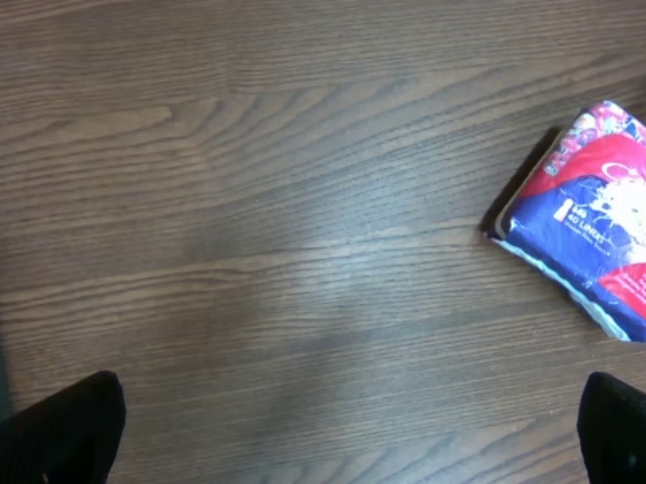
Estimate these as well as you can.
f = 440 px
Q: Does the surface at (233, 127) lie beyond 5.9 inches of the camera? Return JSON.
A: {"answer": true}
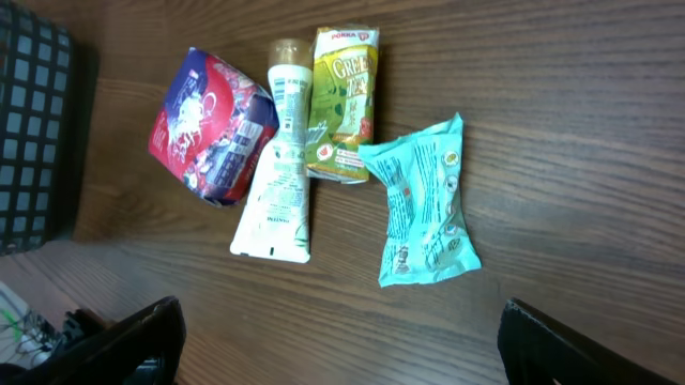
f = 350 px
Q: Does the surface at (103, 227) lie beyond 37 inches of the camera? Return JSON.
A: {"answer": false}
